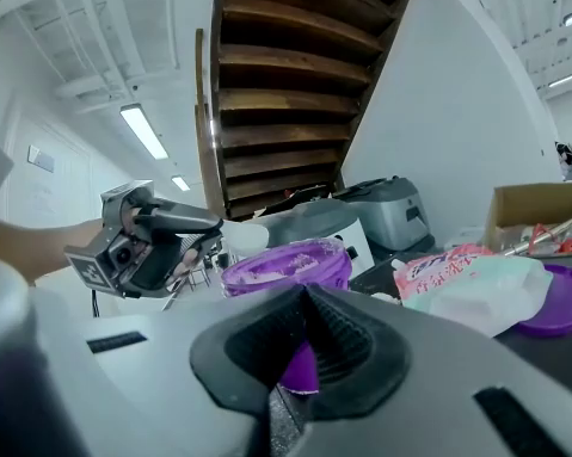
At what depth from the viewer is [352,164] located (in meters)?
1.63

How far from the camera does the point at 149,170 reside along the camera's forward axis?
307.7cm

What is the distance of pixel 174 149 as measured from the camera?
267.8cm

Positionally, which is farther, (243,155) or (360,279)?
(243,155)

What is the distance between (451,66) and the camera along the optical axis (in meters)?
0.54

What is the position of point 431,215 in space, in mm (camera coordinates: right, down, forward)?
(1061, -61, 1069)

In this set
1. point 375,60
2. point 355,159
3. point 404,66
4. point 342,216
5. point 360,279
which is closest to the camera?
point 360,279

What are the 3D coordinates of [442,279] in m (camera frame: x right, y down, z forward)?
(0.242, 0.092, 0.223)

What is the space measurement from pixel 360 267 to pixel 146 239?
669 mm

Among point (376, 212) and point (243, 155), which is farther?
point (243, 155)

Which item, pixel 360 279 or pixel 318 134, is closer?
pixel 360 279

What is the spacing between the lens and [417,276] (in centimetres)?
27.7

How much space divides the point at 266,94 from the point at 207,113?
0.62 m

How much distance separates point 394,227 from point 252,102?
1.18m

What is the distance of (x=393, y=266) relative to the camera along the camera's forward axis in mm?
403

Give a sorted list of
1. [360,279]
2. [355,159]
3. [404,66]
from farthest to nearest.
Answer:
[355,159]
[404,66]
[360,279]

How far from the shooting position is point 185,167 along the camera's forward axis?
348.3cm

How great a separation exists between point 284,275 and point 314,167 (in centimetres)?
166.6

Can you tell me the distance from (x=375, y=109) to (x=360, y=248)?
1247 millimetres

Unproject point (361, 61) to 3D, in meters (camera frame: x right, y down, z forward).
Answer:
(0.562, -1.301, 0.959)

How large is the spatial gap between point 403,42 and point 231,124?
1.43 metres

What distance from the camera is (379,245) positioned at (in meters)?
1.00

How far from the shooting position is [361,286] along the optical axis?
409 mm
